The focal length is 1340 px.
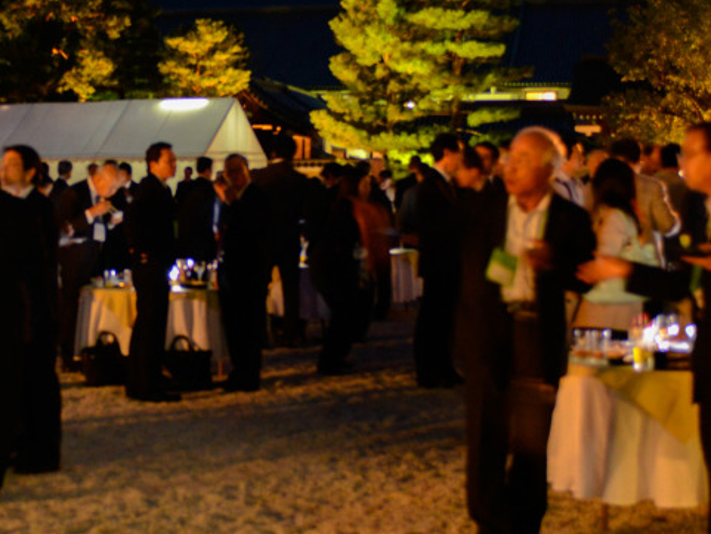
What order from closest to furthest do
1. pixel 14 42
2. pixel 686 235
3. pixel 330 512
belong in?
pixel 686 235, pixel 330 512, pixel 14 42

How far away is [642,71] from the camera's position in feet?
90.5

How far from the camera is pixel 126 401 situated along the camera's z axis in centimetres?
888

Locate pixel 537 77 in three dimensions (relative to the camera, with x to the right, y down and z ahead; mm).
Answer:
(9473, -10116, 73796)

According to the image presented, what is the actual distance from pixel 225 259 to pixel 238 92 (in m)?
33.4

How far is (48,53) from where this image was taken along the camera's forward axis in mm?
39673

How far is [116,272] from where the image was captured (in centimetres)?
996

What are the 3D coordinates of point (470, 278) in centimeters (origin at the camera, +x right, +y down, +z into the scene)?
(42, 4, 520)

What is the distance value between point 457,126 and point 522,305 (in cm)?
2930

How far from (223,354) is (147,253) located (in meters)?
1.54

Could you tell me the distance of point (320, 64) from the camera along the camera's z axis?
7723 cm

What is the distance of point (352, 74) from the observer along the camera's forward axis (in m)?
33.3

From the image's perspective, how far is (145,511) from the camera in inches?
240

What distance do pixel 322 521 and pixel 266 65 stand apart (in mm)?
73579

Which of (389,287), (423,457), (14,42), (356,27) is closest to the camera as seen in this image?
(423,457)

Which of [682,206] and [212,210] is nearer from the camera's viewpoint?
[682,206]

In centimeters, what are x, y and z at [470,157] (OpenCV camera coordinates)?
(78, -77, 960)

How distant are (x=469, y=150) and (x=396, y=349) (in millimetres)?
2470

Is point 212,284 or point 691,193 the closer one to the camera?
point 691,193

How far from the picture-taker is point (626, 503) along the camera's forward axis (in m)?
5.81

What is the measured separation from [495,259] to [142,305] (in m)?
4.16

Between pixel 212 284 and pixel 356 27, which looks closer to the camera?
pixel 212 284

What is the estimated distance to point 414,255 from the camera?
15.5m
